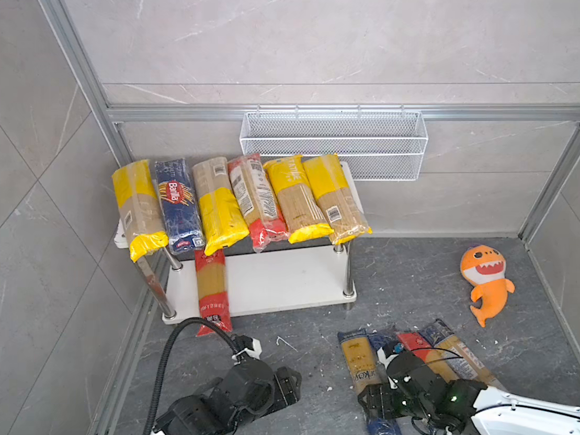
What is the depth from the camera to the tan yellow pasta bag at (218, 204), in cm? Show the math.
Actual size ≈ 8.4 cm
Edges: (198, 209), (239, 200)
Size in the image = √((239 - 198)² + (209 - 200)²) = 42 px
Focal length ≈ 380 px
Depth = focal length · actual size / size in the image = 380 · 8.4 / 42 = 76.0 cm
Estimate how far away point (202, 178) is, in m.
0.83
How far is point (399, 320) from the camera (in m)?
1.04
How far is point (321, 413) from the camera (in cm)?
87.2
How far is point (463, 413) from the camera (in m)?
0.58
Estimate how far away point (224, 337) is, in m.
0.66
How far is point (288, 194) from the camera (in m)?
0.79
